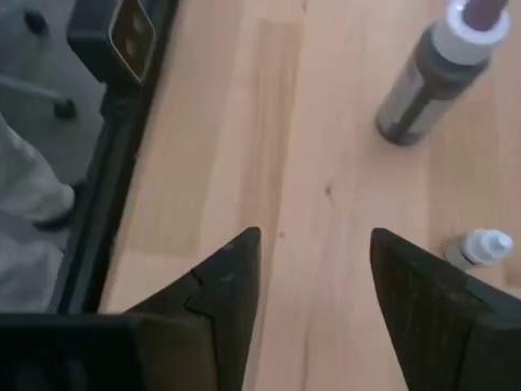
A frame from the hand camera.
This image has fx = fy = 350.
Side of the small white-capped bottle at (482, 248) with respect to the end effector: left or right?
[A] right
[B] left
[A] right
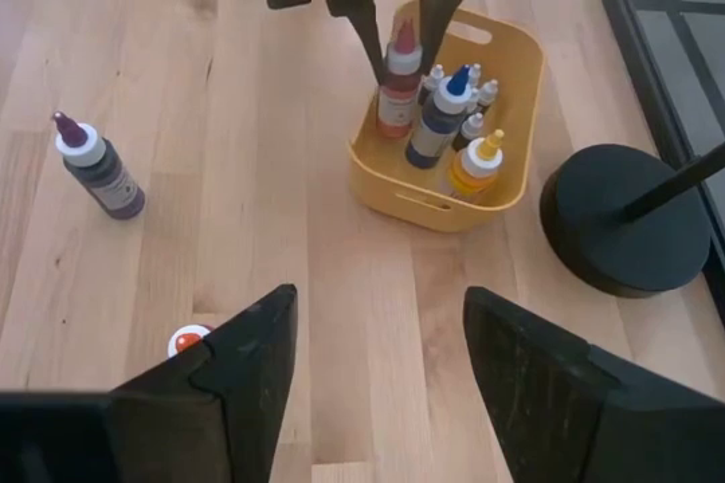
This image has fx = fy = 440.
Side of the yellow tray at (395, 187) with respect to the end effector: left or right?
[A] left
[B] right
[B] right
